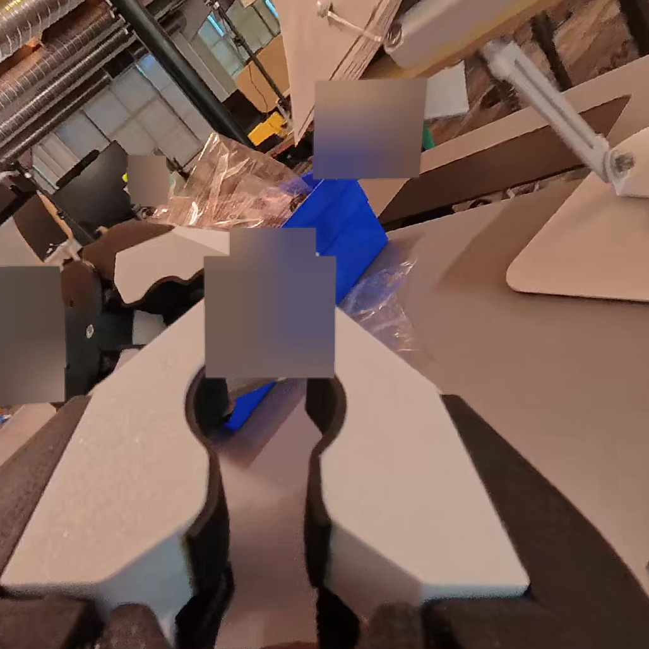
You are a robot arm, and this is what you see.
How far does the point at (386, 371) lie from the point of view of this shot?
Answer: Close to 0.103 meters.
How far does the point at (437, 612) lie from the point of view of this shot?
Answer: Close to 0.063 meters.
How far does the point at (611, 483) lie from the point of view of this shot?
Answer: Close to 0.226 meters.
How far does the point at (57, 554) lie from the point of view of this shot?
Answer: Close to 0.061 meters.
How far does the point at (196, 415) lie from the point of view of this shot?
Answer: Close to 0.091 meters.
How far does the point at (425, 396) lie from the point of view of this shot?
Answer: Close to 0.097 meters.
